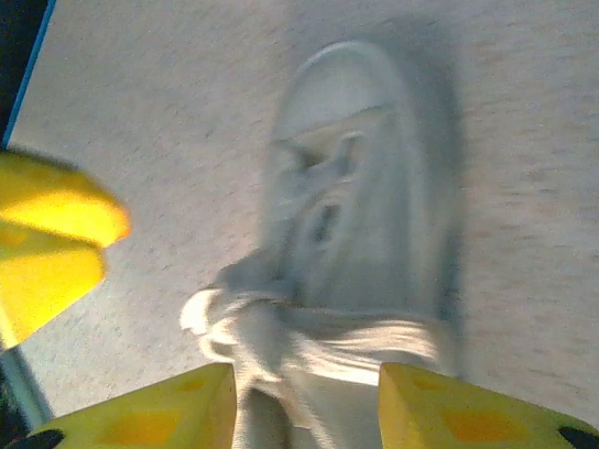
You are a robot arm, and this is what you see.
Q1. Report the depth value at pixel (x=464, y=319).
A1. 19.3 centimeters

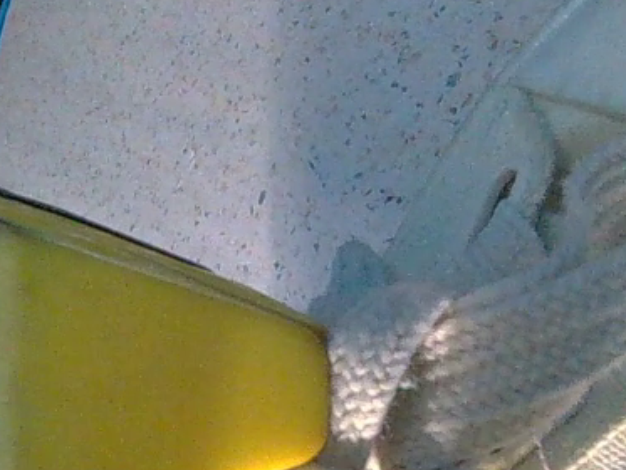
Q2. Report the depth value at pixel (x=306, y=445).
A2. 7.2 centimeters

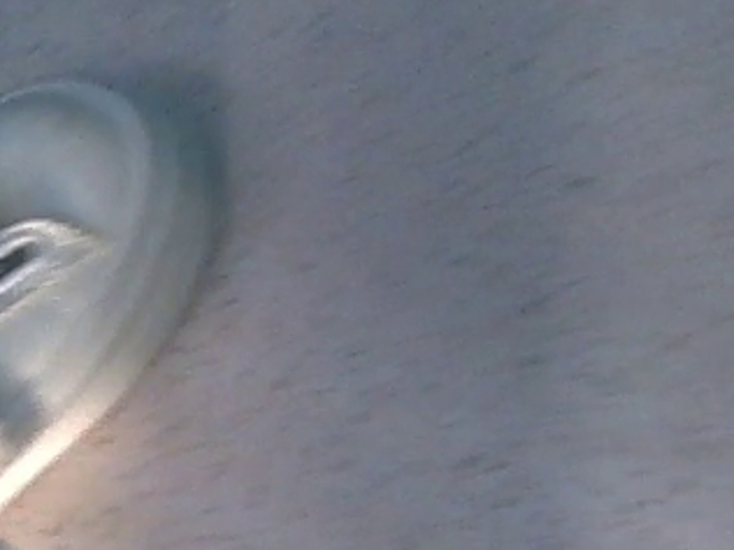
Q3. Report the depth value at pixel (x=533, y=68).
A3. 31.1 centimeters

